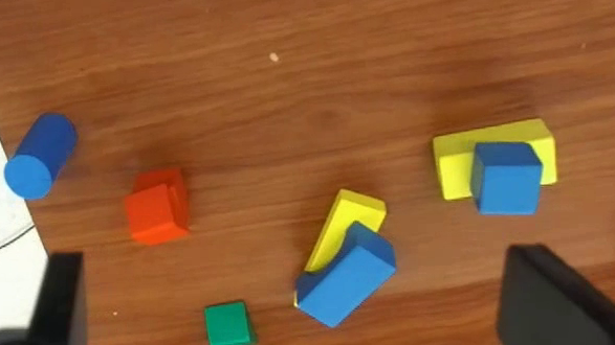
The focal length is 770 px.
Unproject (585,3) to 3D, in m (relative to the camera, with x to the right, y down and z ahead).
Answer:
(0.145, -0.090, 0.449)

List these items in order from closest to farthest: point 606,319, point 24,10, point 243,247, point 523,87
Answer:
point 606,319 < point 24,10 < point 523,87 < point 243,247

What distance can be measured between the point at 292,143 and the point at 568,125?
15.9cm

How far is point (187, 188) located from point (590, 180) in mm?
247

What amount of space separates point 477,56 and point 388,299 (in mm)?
181

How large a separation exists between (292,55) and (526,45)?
12.9cm

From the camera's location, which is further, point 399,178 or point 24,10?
point 399,178

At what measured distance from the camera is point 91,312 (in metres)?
0.559

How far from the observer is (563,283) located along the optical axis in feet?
0.491

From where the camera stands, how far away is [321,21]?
0.450 metres

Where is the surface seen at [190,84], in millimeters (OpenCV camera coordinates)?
(-72, -55, 470)

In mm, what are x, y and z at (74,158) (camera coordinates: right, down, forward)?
(-155, -10, 496)

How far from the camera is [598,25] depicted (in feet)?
1.494

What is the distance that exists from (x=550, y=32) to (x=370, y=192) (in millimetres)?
138

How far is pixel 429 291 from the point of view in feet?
1.789

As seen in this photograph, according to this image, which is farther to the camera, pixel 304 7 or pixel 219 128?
pixel 219 128

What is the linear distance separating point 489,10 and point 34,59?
26.7cm

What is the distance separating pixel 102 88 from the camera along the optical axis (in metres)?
0.470

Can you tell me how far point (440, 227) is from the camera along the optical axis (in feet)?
1.702

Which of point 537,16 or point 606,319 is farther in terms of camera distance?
point 537,16

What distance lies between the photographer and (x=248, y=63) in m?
0.463

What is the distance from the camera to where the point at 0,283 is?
151.1 centimetres

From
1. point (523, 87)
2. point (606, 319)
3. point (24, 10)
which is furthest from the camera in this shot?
point (523, 87)
